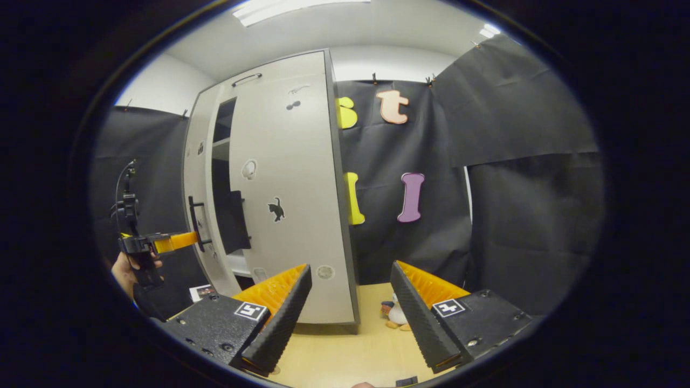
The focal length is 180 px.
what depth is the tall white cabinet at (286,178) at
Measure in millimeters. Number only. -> 363
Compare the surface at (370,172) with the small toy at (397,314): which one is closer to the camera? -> small toy at (397,314)
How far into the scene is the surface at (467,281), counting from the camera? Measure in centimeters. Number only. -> 76.0
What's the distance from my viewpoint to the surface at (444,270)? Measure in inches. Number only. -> 34.6
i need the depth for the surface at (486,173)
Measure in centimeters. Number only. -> 58.7
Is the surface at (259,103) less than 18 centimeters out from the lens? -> no
